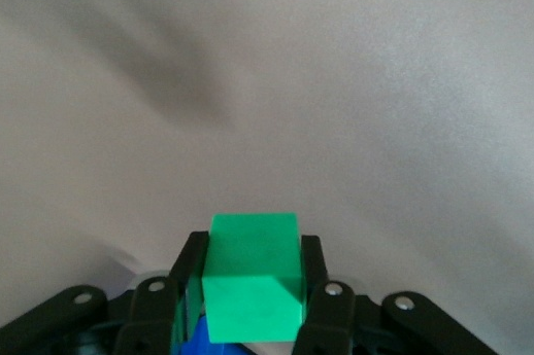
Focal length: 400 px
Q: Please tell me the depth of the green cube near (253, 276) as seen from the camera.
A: 131 millimeters.
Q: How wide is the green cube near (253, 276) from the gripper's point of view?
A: 34 millimeters.
